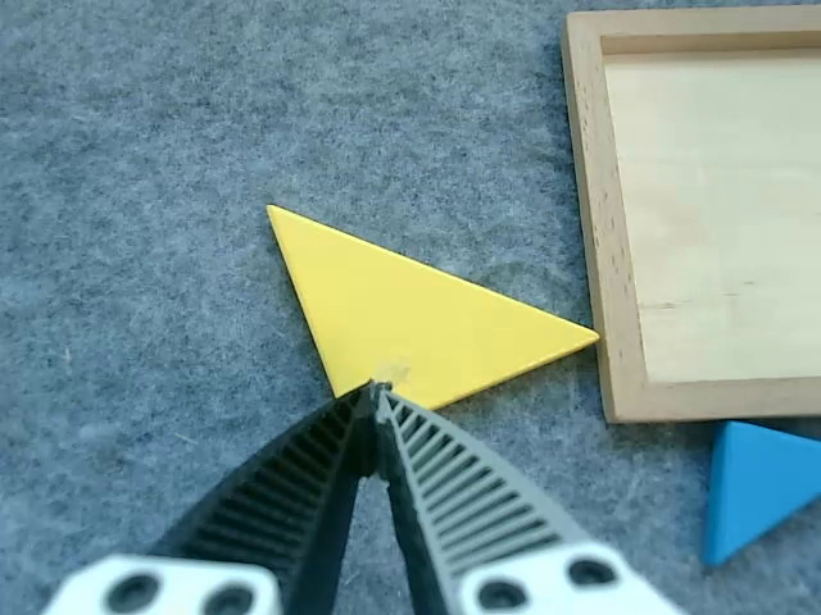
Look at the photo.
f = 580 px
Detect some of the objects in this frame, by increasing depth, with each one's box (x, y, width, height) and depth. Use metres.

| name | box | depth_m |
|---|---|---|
| blue triangle block | [703, 422, 118, 144] | 0.135 |
| yellow triangle block | [268, 206, 330, 203] | 0.145 |
| wooden tray | [563, 6, 258, 416] | 0.168 |

